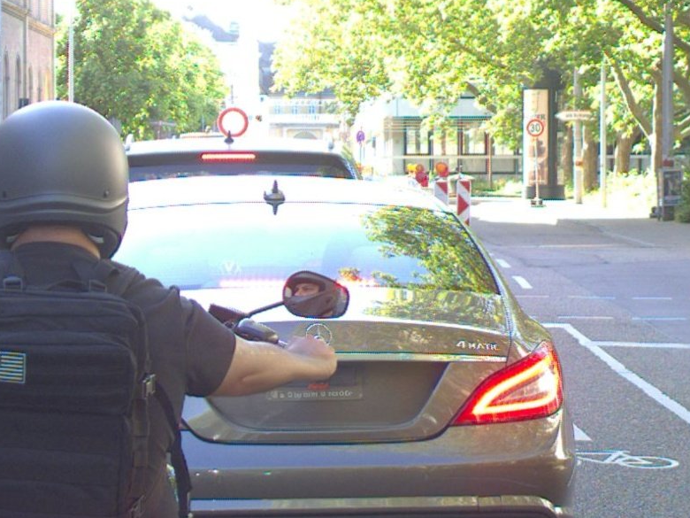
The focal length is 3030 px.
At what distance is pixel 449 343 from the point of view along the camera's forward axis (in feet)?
30.4

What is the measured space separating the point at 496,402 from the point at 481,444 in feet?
1.29

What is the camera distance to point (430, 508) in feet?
29.8

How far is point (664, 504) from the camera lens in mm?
13469

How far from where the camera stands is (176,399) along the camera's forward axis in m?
5.08

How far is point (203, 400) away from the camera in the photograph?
17.0 ft

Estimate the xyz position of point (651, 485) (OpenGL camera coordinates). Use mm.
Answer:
(1423, -1045, -14119)

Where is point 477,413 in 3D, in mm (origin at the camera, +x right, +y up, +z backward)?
(402, -467, -9255)

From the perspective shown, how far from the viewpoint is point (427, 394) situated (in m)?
9.09

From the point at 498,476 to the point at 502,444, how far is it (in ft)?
0.34

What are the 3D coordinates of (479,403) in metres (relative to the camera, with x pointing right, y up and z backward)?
(0.41, -0.43, -9.23)

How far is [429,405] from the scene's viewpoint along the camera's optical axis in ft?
29.8

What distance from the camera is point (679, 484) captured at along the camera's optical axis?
46.6ft

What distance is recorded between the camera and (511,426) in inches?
364
